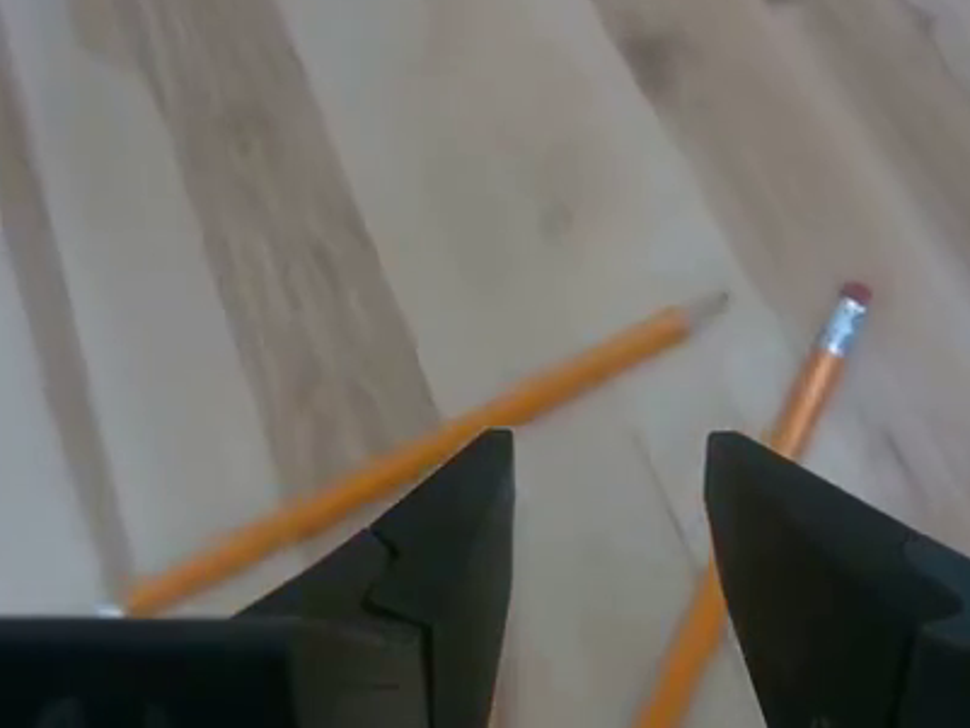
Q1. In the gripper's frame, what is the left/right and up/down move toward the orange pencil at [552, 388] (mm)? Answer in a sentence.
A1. Move the gripper 8 millimeters to the left and 29 millimeters down.

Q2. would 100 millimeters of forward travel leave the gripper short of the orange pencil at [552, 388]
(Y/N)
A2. N

